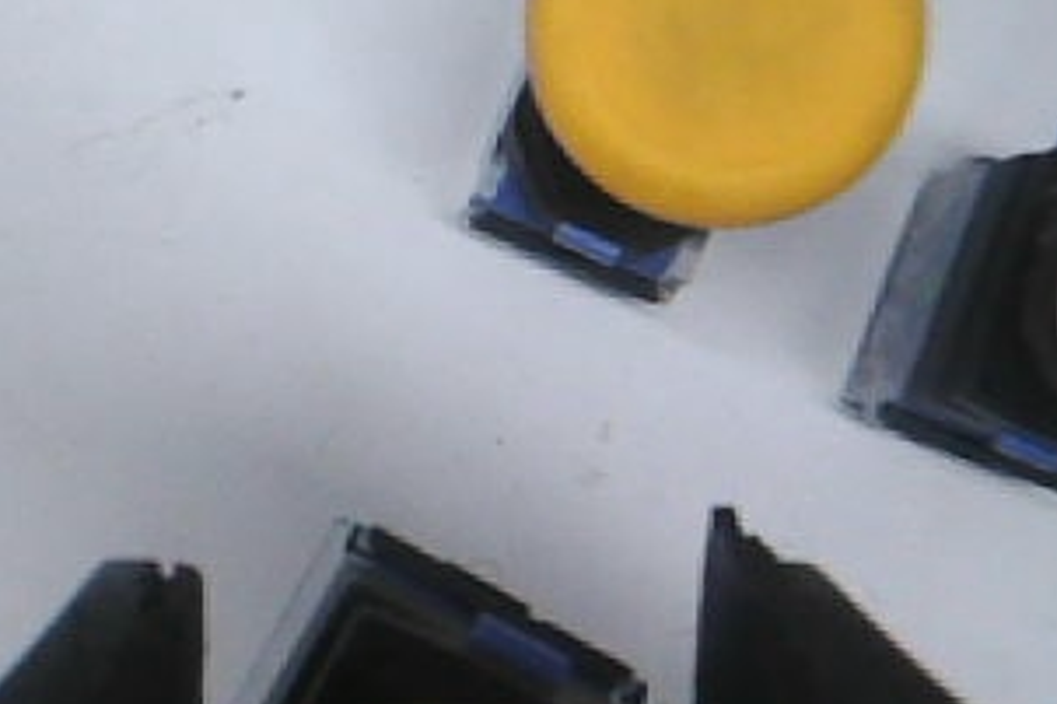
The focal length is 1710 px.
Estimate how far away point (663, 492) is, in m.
0.234
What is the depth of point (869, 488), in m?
0.236
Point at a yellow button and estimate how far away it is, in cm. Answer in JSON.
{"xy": [726, 1], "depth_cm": 16.2}
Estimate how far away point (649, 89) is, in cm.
16.1
